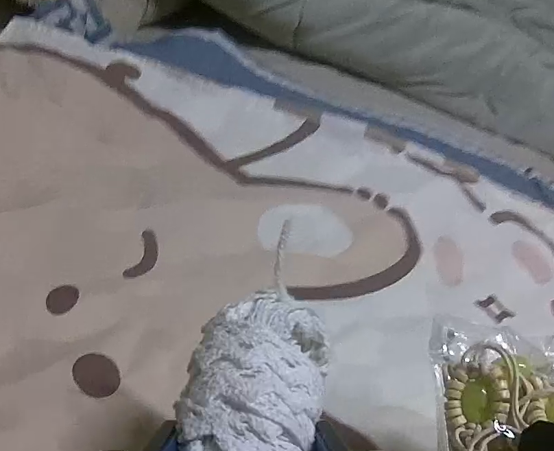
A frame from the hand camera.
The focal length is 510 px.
Which one is more in the foreground, the spot at x=322, y=178 or the bear blanket near x=9, y=253? Reply in plain English.
The bear blanket near x=9, y=253 is nearer the lens.

Does the camera see the spot at x=415, y=435 from a shorter distance than the spot at x=4, y=8? (yes/no)
Yes.

Relative to the camera, is the spot at x=301, y=345 farther off than the spot at x=334, y=110? (yes/no)
No.

What's the depth of the spot at x=369, y=222 in this frame? Answer in cm. Reply in plain English.
Around 37.5 centimetres.

What's the camera's distance to the spot at x=226, y=125? Answer in cm. Reply in plain English.
It's about 39.6 centimetres away.

Estimate the true distance between the spot at x=415, y=435 and the bear blanket near x=9, y=253. Answer in cm. Reply in plain English.
approx 25.2 centimetres

How far is the spot at x=334, y=110 away from the spot at x=301, y=345? Answer in cm. Reply in plain English.
Close to 34.8 centimetres.

How far are the spot at x=4, y=8 and the spot at x=369, y=222 from each other? Answer in cm. Reply in plain English.
Just about 38.9 centimetres.

